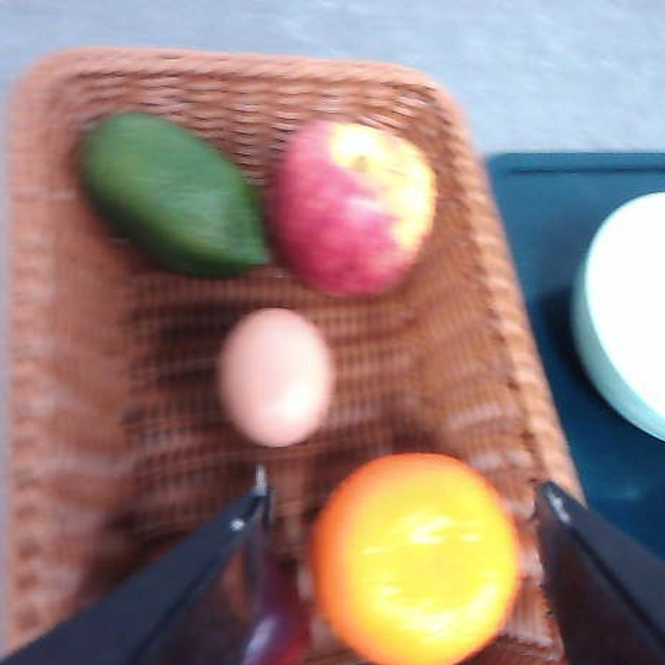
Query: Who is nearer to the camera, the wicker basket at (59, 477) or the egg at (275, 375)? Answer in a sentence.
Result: The wicker basket sits closer.
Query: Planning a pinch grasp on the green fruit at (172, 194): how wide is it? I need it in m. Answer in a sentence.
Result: I'd say 0.05 meters.
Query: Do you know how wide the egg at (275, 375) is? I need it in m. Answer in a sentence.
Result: I'd estimate 0.05 meters.
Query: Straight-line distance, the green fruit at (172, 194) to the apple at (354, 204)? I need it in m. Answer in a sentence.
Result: The distance is about 0.07 meters.
